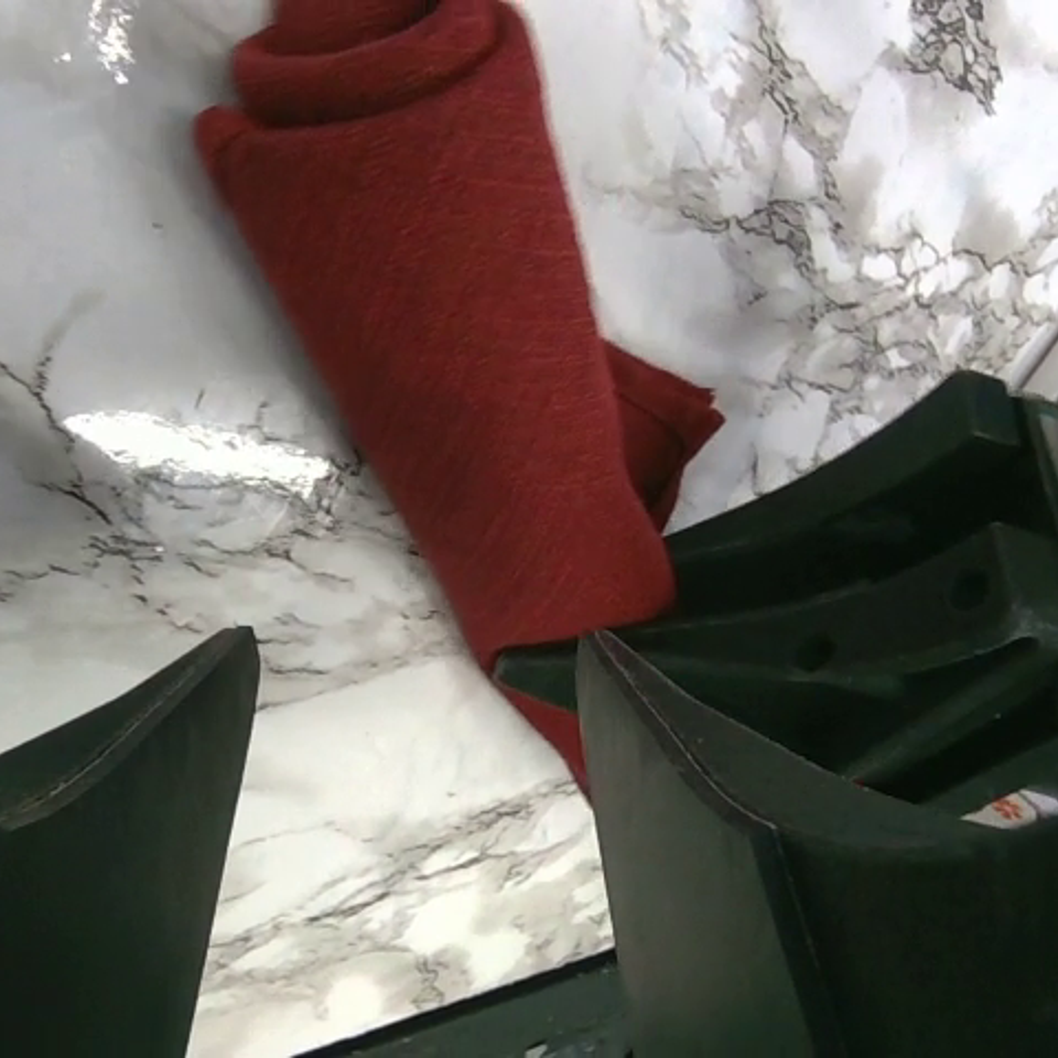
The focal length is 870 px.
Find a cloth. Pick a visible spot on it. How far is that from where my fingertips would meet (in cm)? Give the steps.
Where the fingertips would meet: pixel (413, 648), depth ≈ 14.9 cm
Cloth: pixel (384, 166), depth ≈ 13.4 cm
Ahead = object depth - fingertip depth = 13.4 - 14.9 = -1.5 cm
Right of the fingertips ≈ -0.4 cm
Down from the fingertips ≈ -7.7 cm
Total distance = sqrt(ahead^2 + right^2 + down^2) = sqrt((-1.5)^2 + (-0.4)^2 + (-7.7)^2) = 7.9 cm
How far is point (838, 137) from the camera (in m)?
0.24
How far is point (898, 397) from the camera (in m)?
0.33
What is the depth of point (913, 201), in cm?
27.5
